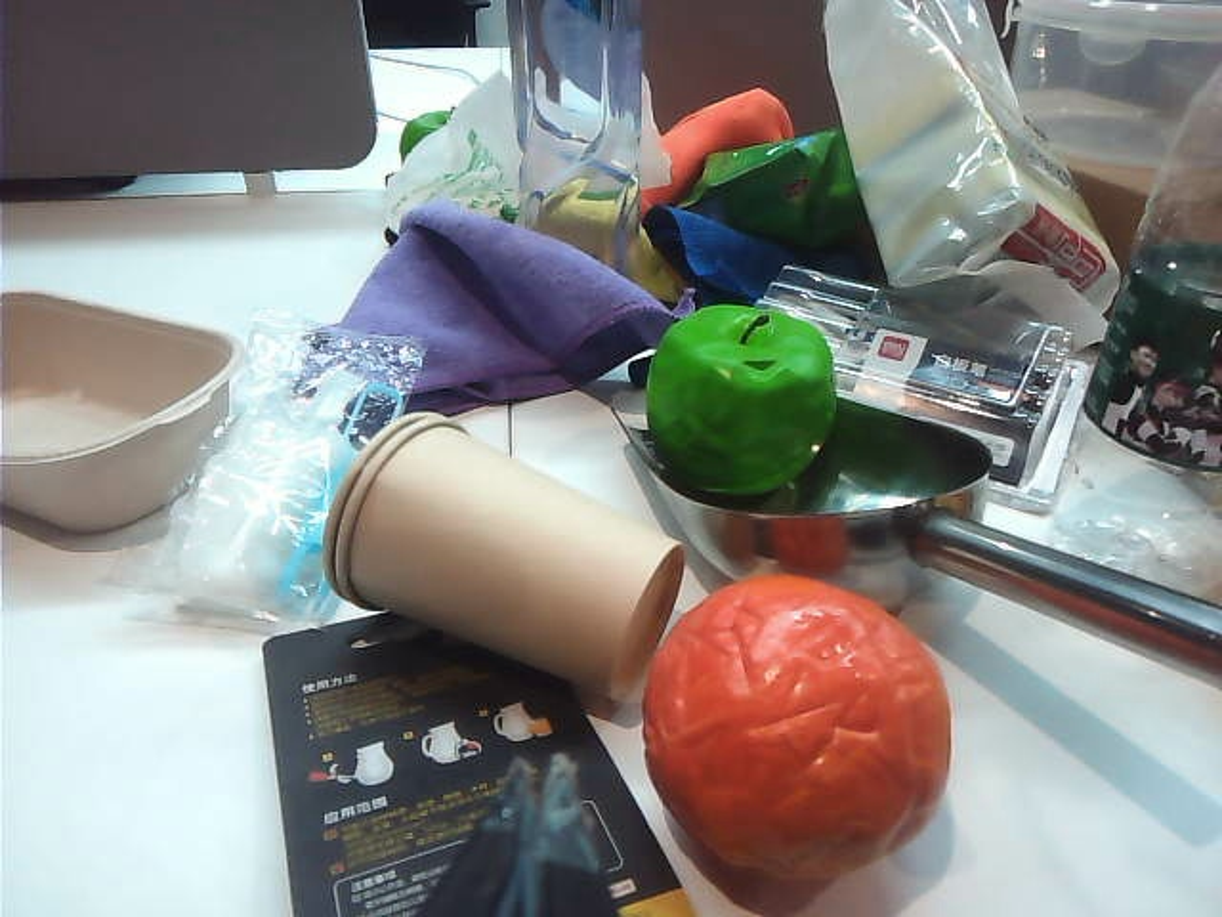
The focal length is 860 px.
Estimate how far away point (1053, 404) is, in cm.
41.7
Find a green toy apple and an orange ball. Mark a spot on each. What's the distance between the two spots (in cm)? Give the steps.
Green toy apple: pixel (743, 400), depth ≈ 33.3 cm
Orange ball: pixel (797, 726), depth ≈ 19.5 cm
Gap across the image ≈ 8.3 cm
Depth gap = 33.3 - 19.5 = 13.8 cm
Straight-line distance = sqrt(gap across the image^2 + depth gap^2) = sqrt(8.3^2 + 13.8^2) = 16.1 cm
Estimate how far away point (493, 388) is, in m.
0.444
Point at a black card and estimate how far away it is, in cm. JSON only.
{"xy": [442, 767], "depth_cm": 25.4}
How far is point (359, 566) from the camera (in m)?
0.274
